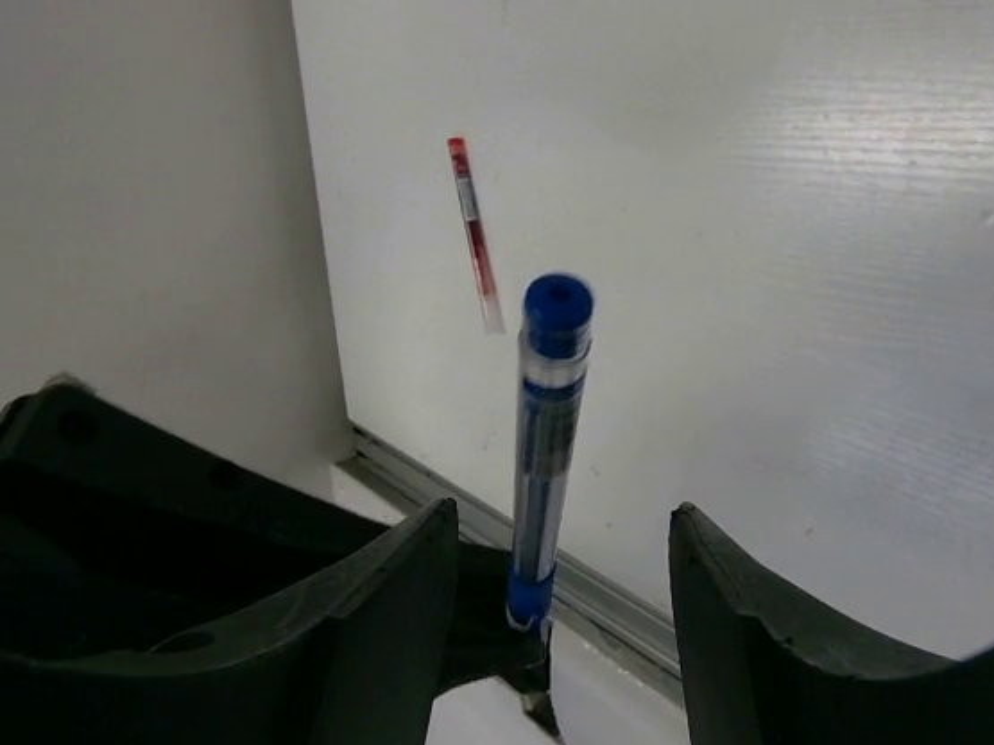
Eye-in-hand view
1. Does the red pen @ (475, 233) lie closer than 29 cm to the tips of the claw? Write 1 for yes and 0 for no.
0
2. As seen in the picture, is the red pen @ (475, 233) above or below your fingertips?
above
